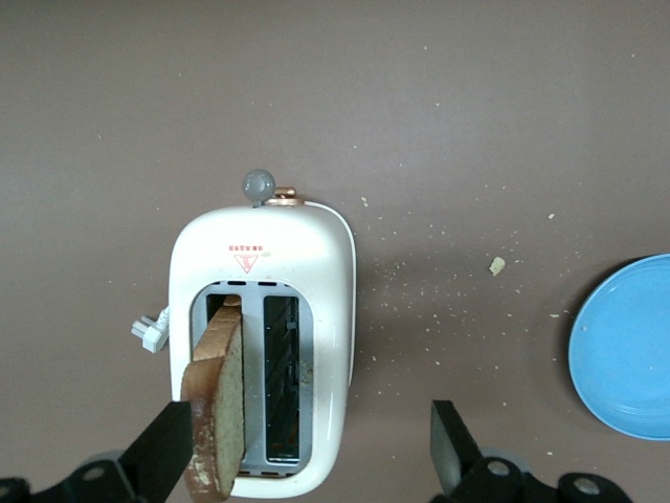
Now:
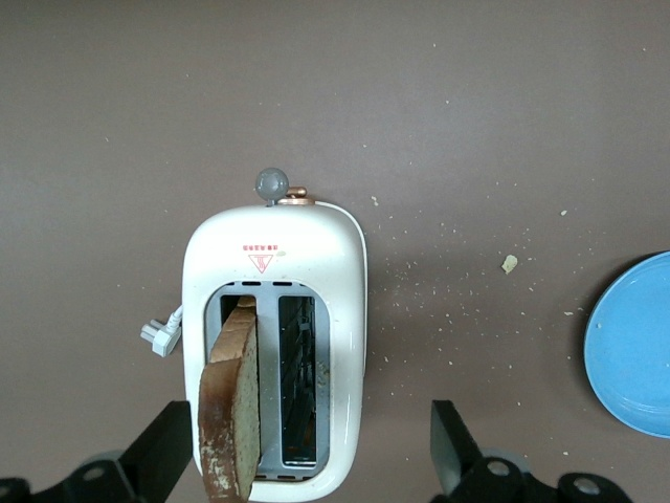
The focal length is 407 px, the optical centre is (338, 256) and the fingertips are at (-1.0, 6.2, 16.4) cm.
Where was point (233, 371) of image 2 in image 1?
[215, 369]
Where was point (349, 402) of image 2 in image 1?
[331, 401]
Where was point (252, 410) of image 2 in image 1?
[236, 407]
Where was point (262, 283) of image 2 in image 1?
[247, 283]
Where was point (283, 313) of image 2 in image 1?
[269, 313]
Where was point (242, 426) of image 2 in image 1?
[224, 423]
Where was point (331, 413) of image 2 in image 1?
[314, 411]
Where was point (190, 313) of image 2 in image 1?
[176, 312]
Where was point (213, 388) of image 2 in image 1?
[194, 385]
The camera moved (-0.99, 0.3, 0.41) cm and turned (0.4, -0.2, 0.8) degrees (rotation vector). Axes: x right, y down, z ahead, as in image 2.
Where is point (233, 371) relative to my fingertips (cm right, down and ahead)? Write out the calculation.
Same point in image 1: (215, 369)
Lens distortion: small
Without the rotation = (215, 369) rotated by (-0.4, 0.2, -0.8) degrees = (218, 374)
Shift in x = 218 - 233 = -15 px
Pixels from centre = 218 - 338 = -120 px
Depth = (focal length * move right - pixels from centre * move ahead) / shift = (407 * (-0.99) - (-120) * 0.41) / (-15) = (-402.93 - (-49.2)) / (-15) = -353.73 / (-15) = 23.6 cm
Right of the camera = (x - centre x) * depth / focal length = (233 - 338) * 23.6 / 407 = -6.1 cm
Down from the camera = (y - centre y) * depth / focal length = (371 - 256) * 23.6 / 407 = 6.7 cm
Offset = (right, down, depth) - fingertips = (-6.1, 6.7, 23.6) - (-1.0, 6.2, 16.4) = (-5.1, 0.5, 7.2) cm
If I closed now, would that point be between the fingertips? no
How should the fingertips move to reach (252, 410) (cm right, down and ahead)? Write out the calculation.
Same point in image 1: (236, 407)
Lens distortion: small
Without the rotation = (236, 407) rotated by (-0.4, 0.2, -0.8) degrees = (239, 412)
Shift in x = 239 - 252 = -13 px
Pixels from centre = 239 - 338 = -99 px
Depth = (focal length * move right - pixels from centre * move ahead) / shift = (407 * (-0.99) - (-99) * 0.41) / (-13) = (-402.93 - (-40.59)) / (-13) = -362.34 / (-13) = 27.9 cm
Right of the camera = (x - centre x) * depth / focal length = (252 - 338) * 27.9 / 407 = -5.9 cm
Down from the camera = (y - centre y) * depth / focal length = (410 - 256) * 27.9 / 407 = 10.6 cm
Offset = (right, down, depth) - fingertips = (-5.9, 10.6, 27.9) - (-1.0, 6.2, 16.4) = (-4.9, 4.4, 11.5) cm
If I closed now, would that point be between the fingertips? no
